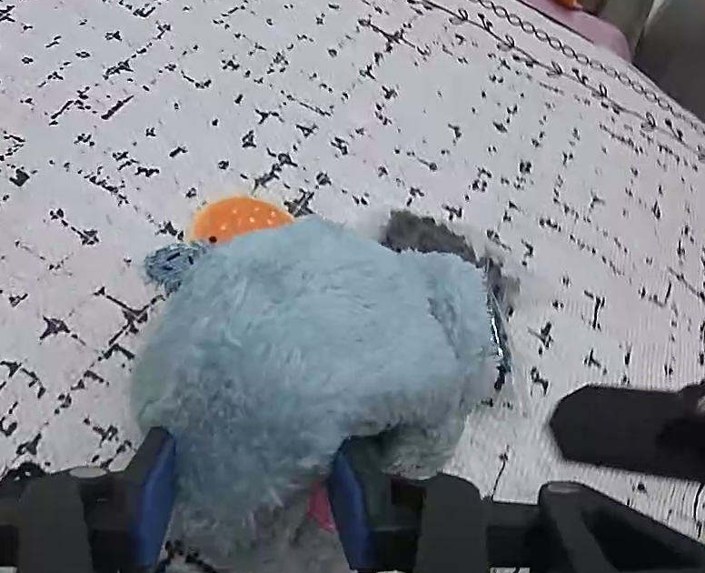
What's the length of the vector from the blue plush toy at (308, 358) to pixel (359, 155)? Answer in a sentence. I get 190 mm.
By how much does the camera's distance to pixel (307, 285) exceed its distance to pixel (600, 537)? Tell me briefly. Around 66 mm, I think.
Is pixel (359, 155) nearer the camera than the blue plush toy at (308, 358), or is it the reverse? Answer in a sentence. The blue plush toy at (308, 358) is nearer.
Between pixel (284, 360) and pixel (61, 316), what's closest to the camera? Answer in a sentence. Pretty sure it's pixel (284, 360).
